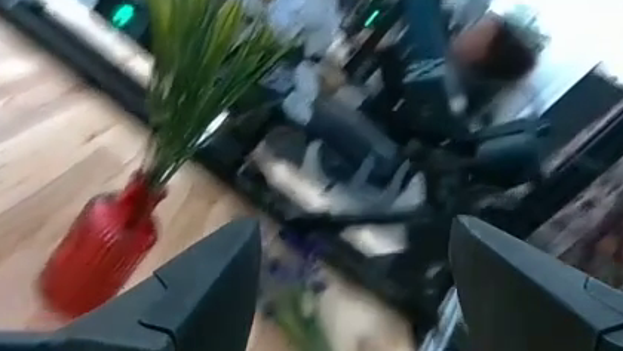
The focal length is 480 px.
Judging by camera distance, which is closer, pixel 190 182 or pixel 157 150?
pixel 157 150

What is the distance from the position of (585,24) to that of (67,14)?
4.126 m

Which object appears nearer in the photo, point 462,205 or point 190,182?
point 462,205

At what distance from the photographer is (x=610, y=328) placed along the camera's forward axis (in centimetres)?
6.0

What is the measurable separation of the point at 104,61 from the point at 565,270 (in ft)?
2.253

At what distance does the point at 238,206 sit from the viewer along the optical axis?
64.0 cm

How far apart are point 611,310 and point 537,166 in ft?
1.471

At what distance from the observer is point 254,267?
9.6 cm

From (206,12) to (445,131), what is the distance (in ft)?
1.022

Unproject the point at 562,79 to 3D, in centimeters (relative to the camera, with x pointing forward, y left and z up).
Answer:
(380.6, -203.1, 78.0)

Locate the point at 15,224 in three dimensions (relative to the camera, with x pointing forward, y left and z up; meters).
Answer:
(0.405, 0.248, -0.041)

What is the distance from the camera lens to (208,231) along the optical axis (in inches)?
22.25

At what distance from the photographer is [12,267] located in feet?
1.234

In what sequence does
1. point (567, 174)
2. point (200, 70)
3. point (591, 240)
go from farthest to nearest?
point (591, 240)
point (567, 174)
point (200, 70)

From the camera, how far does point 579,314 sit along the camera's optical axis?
0.064 metres

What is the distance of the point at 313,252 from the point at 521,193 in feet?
0.921

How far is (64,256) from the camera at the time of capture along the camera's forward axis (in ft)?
1.167

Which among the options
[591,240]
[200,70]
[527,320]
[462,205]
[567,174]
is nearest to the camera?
[527,320]

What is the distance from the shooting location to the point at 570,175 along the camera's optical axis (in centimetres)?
59.6

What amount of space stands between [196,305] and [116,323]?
1.0 centimetres

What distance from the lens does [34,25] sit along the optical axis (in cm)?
60.7

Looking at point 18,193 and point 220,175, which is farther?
point 220,175

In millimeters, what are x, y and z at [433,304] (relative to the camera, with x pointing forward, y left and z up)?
(685, -173, -182)
